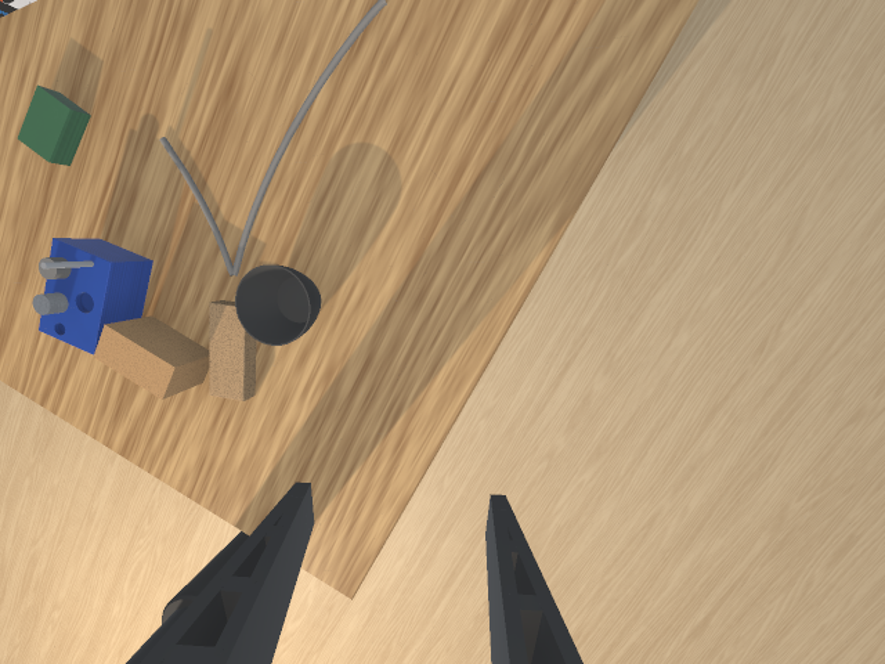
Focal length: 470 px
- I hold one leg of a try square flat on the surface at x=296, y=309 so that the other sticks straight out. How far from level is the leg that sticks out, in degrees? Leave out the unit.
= 90
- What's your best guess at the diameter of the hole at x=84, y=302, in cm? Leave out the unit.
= 2.1
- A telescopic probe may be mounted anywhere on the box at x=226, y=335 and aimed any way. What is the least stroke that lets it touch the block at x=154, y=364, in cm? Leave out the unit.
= 0.9
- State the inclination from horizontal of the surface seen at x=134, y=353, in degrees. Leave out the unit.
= 1
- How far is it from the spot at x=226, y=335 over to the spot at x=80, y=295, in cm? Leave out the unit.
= 14.6
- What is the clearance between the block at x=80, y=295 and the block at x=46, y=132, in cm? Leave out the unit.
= 7.9
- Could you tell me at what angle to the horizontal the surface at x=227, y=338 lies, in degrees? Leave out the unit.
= 0
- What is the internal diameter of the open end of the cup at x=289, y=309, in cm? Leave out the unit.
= 7.1
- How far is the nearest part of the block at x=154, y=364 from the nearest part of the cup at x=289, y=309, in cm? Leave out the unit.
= 8.2
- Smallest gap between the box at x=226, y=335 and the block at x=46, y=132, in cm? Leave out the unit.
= 21.6
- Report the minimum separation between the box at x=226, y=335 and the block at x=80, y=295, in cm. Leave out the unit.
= 8.7
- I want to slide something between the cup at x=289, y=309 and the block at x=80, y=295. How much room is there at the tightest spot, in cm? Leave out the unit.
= 13.3
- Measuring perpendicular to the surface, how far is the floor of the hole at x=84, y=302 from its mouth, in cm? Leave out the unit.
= 0.8
